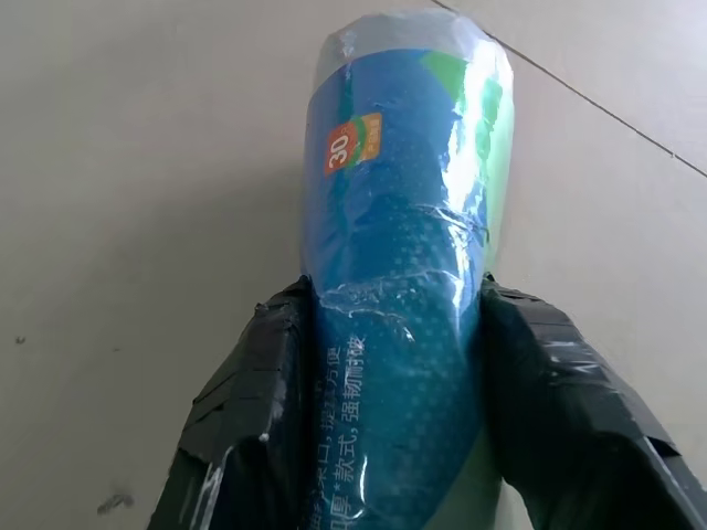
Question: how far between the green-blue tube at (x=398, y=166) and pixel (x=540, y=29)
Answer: 15.1 cm

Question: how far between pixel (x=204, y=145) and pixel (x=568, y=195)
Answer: 12.5 cm

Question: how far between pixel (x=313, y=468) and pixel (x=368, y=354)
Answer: 2.1 cm

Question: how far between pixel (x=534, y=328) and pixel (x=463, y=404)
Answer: 1.7 cm

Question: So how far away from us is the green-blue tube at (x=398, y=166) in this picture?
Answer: 8.2 cm

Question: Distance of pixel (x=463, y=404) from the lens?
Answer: 7.1 cm

